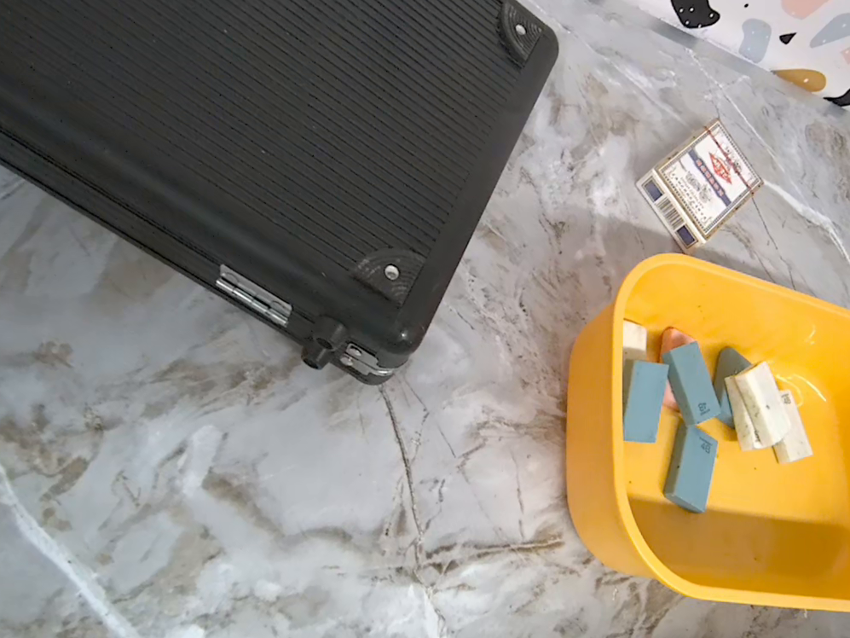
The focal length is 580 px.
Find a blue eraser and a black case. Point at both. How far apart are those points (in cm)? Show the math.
Blue eraser: pixel (691, 469), depth ≈ 33.8 cm
Black case: pixel (208, 39), depth ≈ 23.7 cm
Difference in the image plane ≈ 29.8 cm
Depth difference = 33.8 - 23.7 = 10.1 cm
Distance = √(difference in the image plane² + depth difference²) = √(29.8² + 10.1²) = 31.5 cm
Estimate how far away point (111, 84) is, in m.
0.219
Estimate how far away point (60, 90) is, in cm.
21.3
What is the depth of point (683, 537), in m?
0.336
